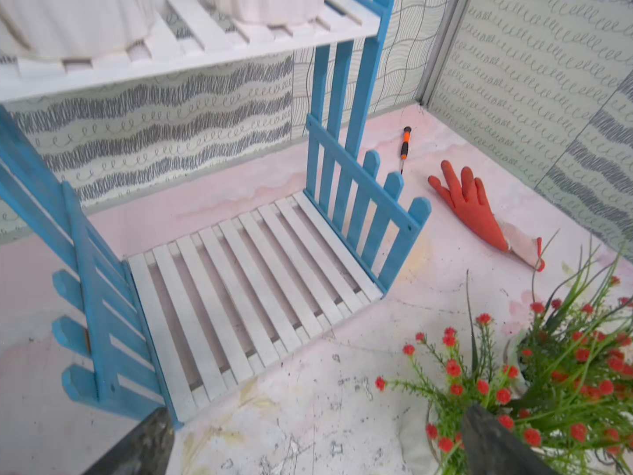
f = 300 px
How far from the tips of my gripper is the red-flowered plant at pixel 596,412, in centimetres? 22.1 centimetres.
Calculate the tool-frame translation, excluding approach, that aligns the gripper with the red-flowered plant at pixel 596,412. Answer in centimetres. Right: 18.9 centimetres / down: 9.0 centimetres.
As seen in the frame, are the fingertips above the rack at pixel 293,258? No.
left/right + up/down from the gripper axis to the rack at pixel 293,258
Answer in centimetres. Left: 3.5 centimetres / down: 9.8 centimetres.
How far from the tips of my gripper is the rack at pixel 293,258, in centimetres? 31.8 centimetres.
